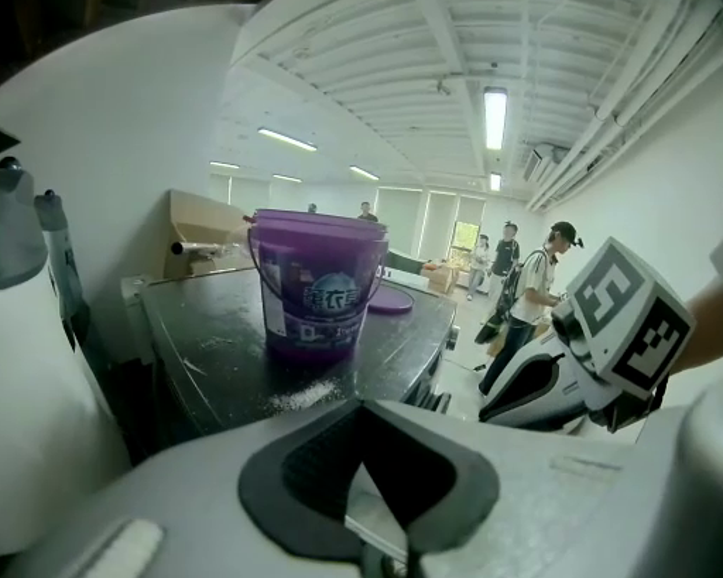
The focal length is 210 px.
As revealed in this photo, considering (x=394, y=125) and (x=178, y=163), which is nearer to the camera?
(x=178, y=163)

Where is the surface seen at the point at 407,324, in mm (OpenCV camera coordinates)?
(85, 65, 386)

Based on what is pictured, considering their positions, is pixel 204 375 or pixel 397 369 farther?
pixel 397 369

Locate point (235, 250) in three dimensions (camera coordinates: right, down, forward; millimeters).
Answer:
(-541, -167, 828)

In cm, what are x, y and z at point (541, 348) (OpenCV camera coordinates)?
(17.5, 5.6, 16.8)

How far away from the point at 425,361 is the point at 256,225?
26.7cm

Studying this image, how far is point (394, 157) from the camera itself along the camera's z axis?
3.88 meters

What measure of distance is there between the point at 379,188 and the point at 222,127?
3.35 metres

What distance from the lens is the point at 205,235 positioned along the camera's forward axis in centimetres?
102.4

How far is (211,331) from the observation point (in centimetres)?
25.0

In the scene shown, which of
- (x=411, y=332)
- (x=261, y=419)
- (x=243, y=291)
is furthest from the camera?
(x=243, y=291)

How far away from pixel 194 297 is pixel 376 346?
34.0cm

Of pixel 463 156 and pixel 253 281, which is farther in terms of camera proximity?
pixel 463 156

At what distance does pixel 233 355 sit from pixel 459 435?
9.49 inches

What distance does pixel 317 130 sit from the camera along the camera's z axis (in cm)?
305.3

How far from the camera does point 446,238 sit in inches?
182.04

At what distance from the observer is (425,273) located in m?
4.61

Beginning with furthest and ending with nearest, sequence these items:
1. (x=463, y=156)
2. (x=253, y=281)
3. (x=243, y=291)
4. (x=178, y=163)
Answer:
(x=463, y=156) > (x=178, y=163) > (x=253, y=281) > (x=243, y=291)

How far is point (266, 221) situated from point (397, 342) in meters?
0.24

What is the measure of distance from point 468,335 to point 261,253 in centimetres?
323.2

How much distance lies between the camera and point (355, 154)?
397.8 centimetres

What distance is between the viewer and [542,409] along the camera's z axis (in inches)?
4.94

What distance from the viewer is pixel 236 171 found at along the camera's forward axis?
4.31m
